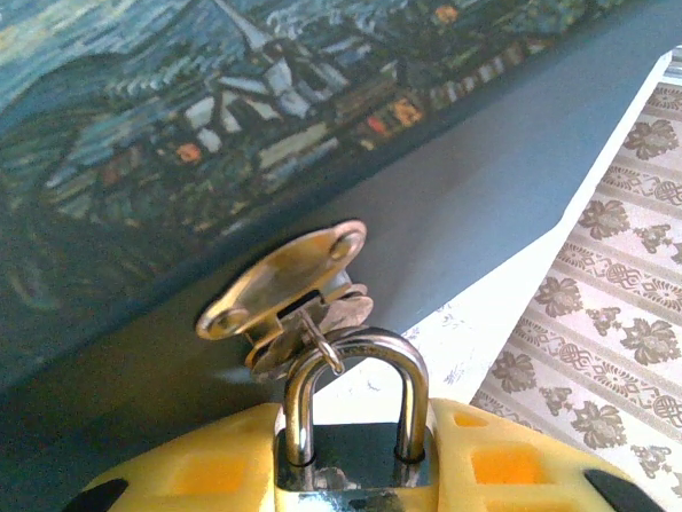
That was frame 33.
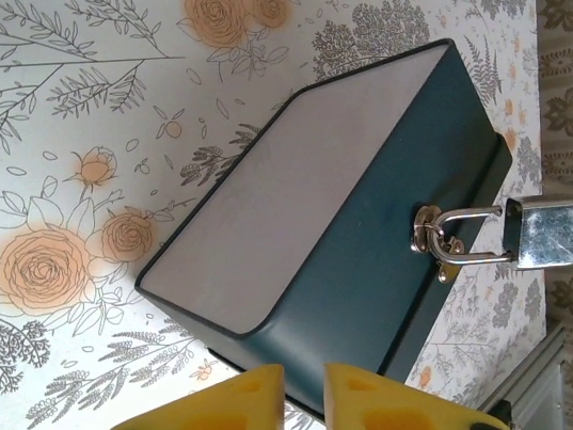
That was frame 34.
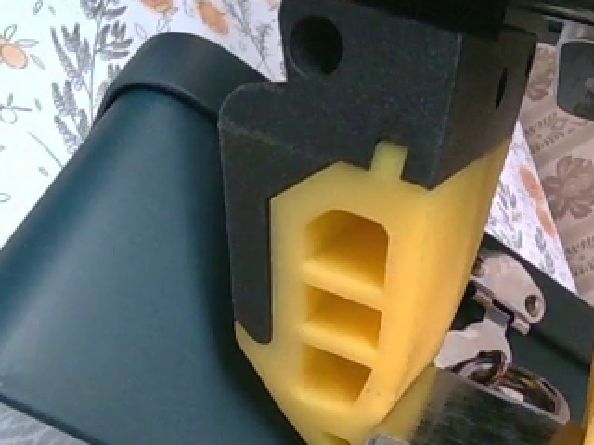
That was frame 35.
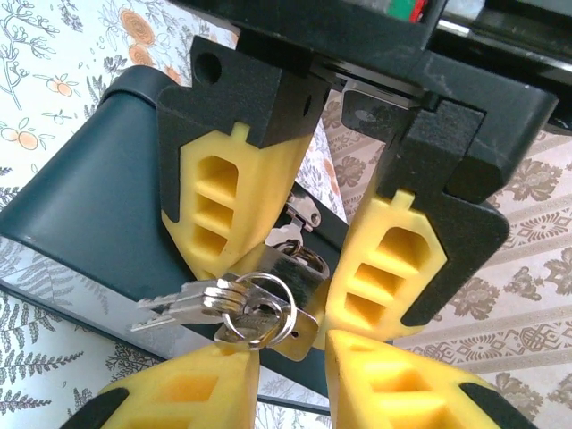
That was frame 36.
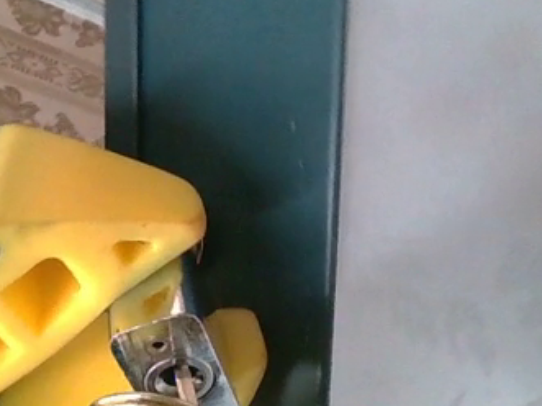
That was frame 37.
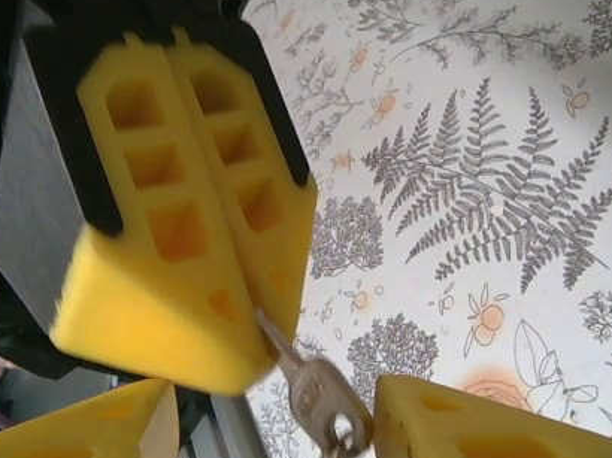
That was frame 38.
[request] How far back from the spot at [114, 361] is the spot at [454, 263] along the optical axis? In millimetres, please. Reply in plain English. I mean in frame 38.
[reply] About 172 millimeters further away.
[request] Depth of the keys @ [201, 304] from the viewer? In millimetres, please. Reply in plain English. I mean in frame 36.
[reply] The camera is 83 millimeters from the keys @ [201, 304].
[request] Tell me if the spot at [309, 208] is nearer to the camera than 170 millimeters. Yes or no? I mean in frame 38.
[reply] yes
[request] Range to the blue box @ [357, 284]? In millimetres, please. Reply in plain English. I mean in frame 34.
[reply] 153 millimeters.
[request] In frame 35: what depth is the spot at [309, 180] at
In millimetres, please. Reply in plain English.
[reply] It's about 82 millimeters away.
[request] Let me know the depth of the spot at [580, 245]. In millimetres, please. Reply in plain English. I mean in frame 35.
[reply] Looks like 650 millimeters.
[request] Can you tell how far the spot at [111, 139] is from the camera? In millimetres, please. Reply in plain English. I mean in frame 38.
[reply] Looks like 92 millimeters.
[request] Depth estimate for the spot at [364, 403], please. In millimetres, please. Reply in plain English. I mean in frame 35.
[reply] Roughly 99 millimeters.
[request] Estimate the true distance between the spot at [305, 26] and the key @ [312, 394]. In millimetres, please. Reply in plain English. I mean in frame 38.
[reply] The distance is about 426 millimeters.
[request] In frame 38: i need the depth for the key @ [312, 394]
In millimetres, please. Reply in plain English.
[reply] 95 millimeters or so.
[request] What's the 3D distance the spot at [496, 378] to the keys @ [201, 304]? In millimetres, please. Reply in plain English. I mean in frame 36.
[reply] Close to 547 millimeters.
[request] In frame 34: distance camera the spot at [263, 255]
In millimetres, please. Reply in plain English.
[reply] I'd say 160 millimeters.
